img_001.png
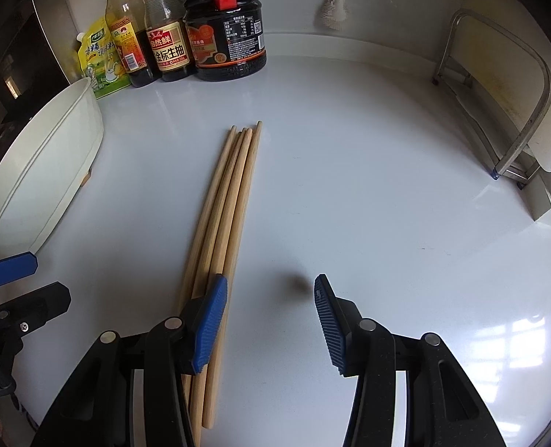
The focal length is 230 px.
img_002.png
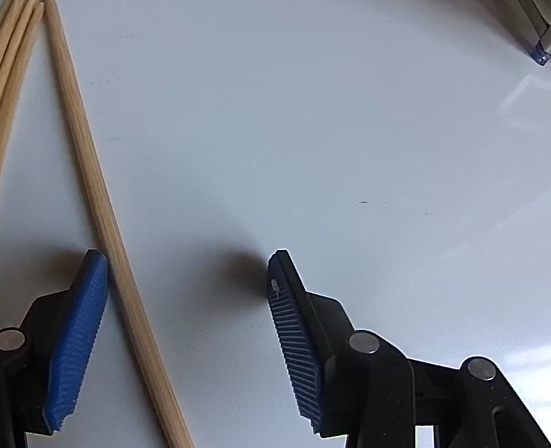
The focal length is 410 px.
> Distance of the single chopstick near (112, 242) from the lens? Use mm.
122
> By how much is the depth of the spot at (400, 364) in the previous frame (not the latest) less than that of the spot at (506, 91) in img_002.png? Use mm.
121
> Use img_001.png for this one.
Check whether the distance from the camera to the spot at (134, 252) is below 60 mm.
Nope.
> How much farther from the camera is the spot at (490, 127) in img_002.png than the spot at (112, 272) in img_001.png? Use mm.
36
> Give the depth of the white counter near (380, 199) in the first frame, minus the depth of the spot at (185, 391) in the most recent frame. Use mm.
40
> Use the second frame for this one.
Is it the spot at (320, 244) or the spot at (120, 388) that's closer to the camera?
spot at (120, 388)
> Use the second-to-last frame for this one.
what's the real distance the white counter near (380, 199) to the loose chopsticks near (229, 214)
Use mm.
108
